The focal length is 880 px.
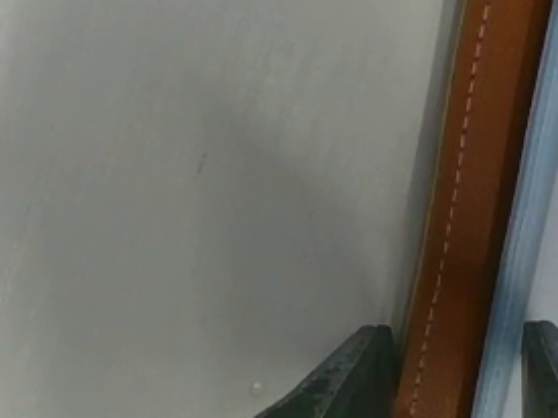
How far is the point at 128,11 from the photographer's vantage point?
0.118 meters

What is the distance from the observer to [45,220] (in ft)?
0.399

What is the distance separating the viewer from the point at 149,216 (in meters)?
0.125

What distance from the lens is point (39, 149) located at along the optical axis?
0.119 m

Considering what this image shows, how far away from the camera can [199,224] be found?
0.127 m

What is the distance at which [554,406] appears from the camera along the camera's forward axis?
99mm

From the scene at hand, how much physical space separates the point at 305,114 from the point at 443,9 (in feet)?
0.086

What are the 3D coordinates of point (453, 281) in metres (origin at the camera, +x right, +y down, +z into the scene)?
(0.028, 0.012, 0.139)

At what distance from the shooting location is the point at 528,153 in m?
0.135

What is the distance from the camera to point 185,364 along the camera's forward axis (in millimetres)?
132

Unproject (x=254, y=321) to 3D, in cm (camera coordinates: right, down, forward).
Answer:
(-0.3, 1.7, 13.3)

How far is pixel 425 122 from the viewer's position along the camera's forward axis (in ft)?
0.436

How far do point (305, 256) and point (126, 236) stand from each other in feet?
0.084

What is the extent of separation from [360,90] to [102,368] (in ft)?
0.175

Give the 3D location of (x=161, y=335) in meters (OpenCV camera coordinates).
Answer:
(-0.016, 0.018, 0.130)
